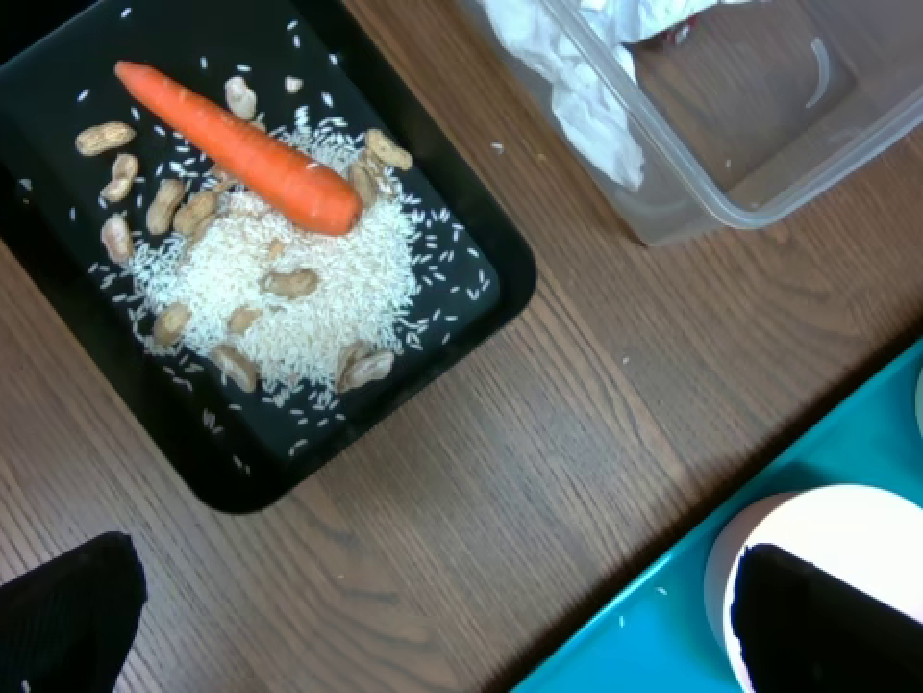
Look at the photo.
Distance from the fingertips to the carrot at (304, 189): 22.7 centimeters.
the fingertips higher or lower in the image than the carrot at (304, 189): Lower.
